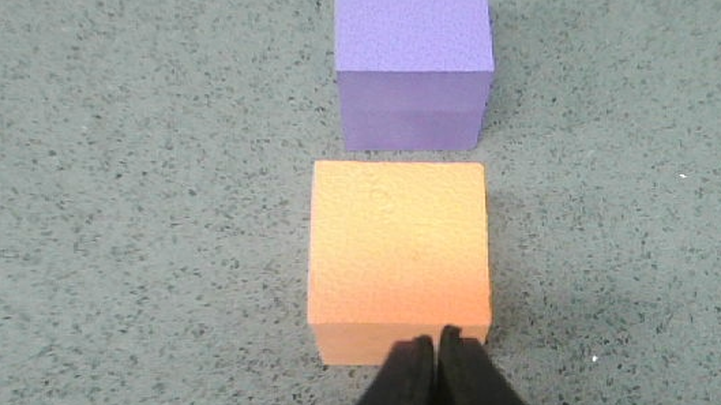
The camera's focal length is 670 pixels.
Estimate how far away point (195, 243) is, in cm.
28.2
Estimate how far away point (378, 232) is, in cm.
22.4
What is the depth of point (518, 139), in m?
0.31
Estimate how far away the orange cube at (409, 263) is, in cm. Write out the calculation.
Real size ≈ 5.9 cm
Endpoints: (308, 263), (488, 263)
Size in the image = 488 − 308 = 180 px
Depth = focal length × real size / size in the image = 670 × 5.9 / 180 = 22.0 cm
